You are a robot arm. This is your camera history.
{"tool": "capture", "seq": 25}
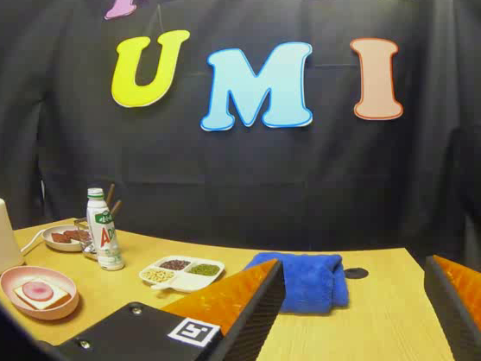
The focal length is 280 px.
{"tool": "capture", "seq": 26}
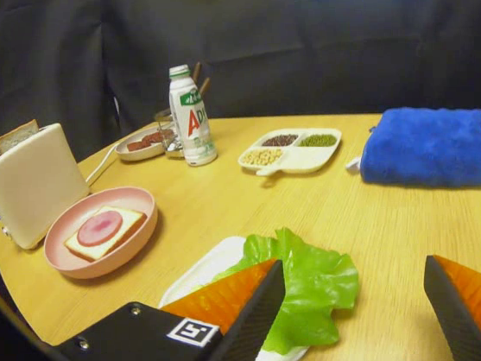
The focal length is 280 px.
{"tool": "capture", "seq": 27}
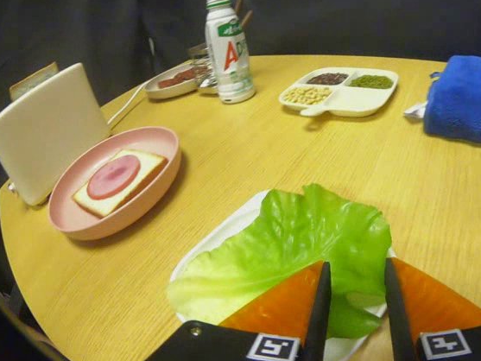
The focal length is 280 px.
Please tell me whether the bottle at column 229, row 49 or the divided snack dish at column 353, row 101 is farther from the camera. The bottle.
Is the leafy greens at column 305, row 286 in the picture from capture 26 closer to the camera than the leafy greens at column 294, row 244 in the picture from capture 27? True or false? False.
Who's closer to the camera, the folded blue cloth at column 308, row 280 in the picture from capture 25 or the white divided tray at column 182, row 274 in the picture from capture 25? The folded blue cloth.
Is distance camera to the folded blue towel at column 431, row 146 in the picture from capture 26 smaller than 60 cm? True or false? True.
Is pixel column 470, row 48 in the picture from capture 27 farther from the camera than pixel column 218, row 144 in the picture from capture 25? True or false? False.
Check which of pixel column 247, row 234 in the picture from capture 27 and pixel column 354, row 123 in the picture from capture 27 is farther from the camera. Pixel column 354, row 123 in the picture from capture 27.
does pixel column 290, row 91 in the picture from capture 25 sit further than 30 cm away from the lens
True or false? True.
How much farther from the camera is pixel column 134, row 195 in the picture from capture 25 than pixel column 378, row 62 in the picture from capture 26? 34.5 cm.
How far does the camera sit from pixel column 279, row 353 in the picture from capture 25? 30.9 cm.
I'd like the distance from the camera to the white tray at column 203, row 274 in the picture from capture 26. 27.3 cm.
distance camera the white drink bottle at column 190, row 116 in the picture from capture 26 51.3 cm.
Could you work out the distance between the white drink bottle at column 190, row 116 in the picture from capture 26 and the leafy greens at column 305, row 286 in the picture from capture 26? 41.3 cm.
